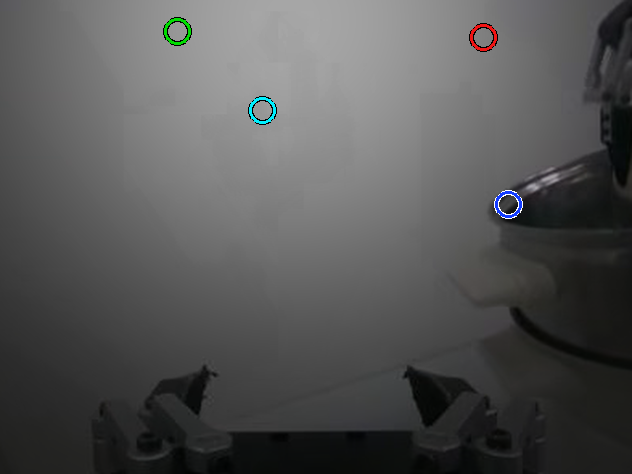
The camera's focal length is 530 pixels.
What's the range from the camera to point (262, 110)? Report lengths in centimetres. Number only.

61.4

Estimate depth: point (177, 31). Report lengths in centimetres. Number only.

58.9

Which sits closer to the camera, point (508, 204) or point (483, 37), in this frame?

point (508, 204)

